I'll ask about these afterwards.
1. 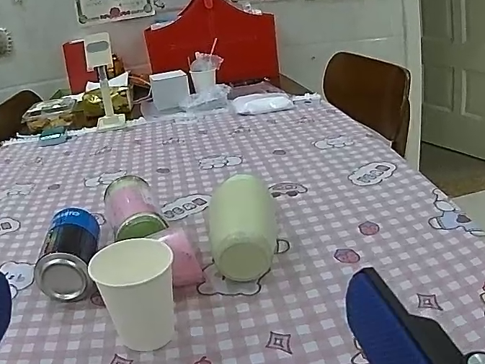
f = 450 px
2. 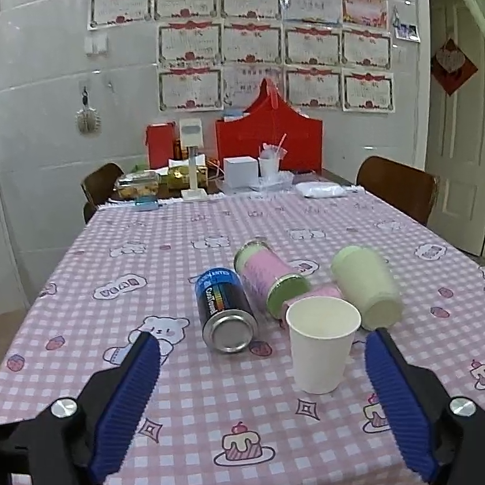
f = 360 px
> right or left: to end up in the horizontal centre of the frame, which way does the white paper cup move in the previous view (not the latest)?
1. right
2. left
1.
